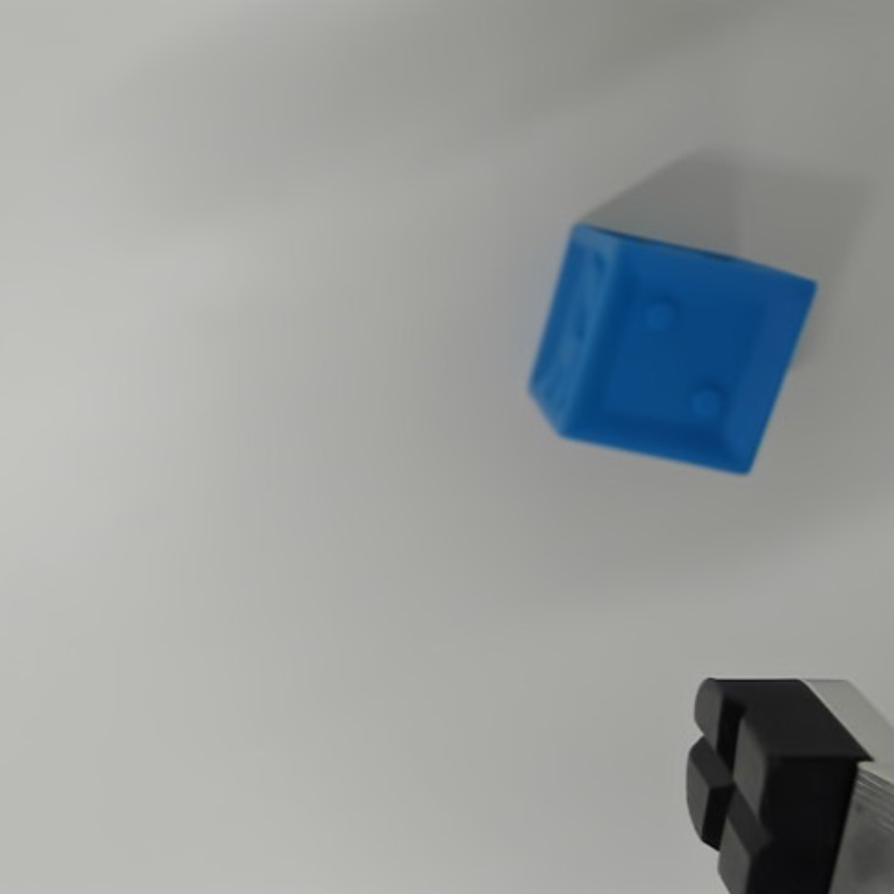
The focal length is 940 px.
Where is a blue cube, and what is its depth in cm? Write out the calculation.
Pixel: (669, 339)
Endpoints: (549, 322), (780, 380)
Span in the image = √((780 − 549)² + (380 − 322)²) = 238 px
True span ≈ 6.6 cm
Distance = focal length × true span / span in the image = 940 × 6.6 / 238 = 26.1 cm
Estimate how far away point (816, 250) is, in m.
0.291
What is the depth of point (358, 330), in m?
0.299
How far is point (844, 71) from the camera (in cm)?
27.6
